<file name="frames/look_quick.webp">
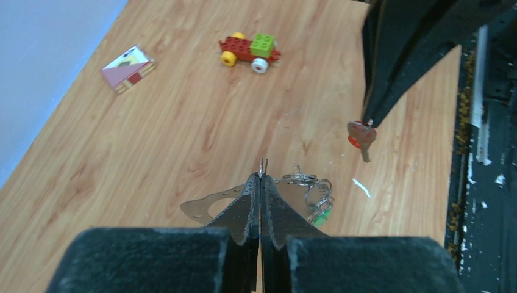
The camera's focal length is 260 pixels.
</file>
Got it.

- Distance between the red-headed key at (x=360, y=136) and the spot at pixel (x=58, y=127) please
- About 553 mm.
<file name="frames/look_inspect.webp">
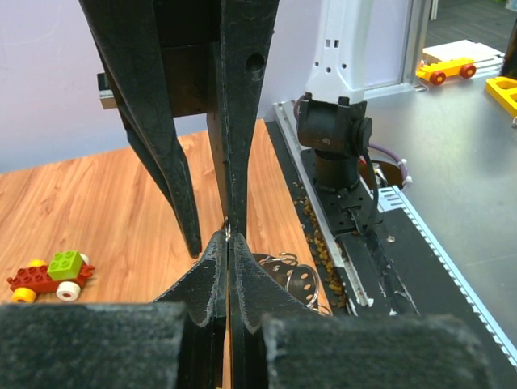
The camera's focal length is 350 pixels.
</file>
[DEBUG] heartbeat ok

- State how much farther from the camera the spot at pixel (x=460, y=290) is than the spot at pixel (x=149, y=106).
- 265 mm.
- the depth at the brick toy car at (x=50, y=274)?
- The camera is 425 mm from the brick toy car at (x=50, y=274).
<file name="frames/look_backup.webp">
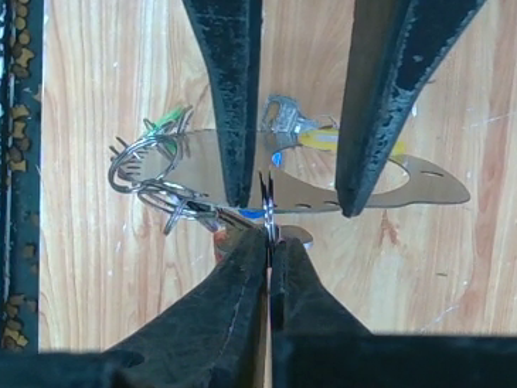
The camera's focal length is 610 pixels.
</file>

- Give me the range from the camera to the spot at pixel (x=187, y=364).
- 74 mm, roughly.
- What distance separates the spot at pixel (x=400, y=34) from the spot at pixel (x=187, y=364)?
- Estimated: 61 mm.
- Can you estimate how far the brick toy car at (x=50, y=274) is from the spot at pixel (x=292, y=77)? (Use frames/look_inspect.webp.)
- I get 587 mm.
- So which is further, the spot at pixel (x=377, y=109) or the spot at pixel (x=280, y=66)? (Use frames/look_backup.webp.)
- the spot at pixel (x=280, y=66)
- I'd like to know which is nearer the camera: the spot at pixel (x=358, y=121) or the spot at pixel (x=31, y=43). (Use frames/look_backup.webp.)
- The spot at pixel (x=358, y=121) is the nearer one.
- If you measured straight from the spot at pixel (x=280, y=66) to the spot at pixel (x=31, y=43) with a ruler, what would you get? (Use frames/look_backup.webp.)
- Around 136 mm.
